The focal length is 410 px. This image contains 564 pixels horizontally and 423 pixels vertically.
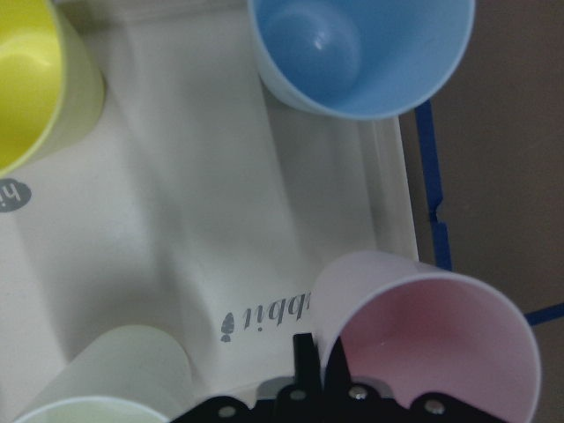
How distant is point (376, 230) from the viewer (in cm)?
23.5

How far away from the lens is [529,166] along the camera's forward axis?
250 mm

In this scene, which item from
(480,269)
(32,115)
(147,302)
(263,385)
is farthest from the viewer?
(480,269)

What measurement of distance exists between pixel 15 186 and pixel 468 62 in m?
0.248

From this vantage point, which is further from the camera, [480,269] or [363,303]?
[480,269]

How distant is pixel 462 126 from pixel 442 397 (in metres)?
0.175

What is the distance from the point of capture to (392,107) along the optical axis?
0.142 m

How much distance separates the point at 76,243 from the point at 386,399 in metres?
0.168

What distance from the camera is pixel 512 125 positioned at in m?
0.243

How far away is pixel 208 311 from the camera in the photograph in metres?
0.226

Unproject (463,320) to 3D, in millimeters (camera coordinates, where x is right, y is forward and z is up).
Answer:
(76, 174, -46)

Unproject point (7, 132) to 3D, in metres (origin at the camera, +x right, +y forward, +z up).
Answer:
(-0.128, 0.188, 0.037)

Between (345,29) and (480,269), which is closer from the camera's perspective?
(345,29)

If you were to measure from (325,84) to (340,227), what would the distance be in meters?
0.078

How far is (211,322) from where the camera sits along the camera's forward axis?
8.94 inches

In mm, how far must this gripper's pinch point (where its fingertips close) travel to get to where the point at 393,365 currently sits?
59

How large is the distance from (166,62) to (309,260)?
0.419 feet

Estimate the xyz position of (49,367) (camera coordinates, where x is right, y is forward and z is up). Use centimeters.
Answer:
(-12.4, 21.5, -8.1)

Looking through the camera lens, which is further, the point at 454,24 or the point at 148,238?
the point at 148,238

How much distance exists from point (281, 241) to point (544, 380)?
21.2 centimetres

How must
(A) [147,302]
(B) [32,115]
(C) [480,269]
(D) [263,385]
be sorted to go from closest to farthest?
1. (D) [263,385]
2. (B) [32,115]
3. (A) [147,302]
4. (C) [480,269]

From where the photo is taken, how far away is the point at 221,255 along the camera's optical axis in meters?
0.222

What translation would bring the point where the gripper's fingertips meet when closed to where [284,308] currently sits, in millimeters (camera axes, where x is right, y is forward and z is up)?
(-13, 73, 3)

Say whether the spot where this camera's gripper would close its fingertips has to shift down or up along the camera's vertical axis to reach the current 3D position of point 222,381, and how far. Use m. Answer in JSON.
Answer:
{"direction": "down", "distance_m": 0.039}

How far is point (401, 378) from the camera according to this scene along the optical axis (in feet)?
0.627

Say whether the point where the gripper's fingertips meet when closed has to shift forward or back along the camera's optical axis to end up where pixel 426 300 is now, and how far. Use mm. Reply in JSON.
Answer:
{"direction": "forward", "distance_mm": 34}

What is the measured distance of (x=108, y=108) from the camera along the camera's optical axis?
7.85 inches
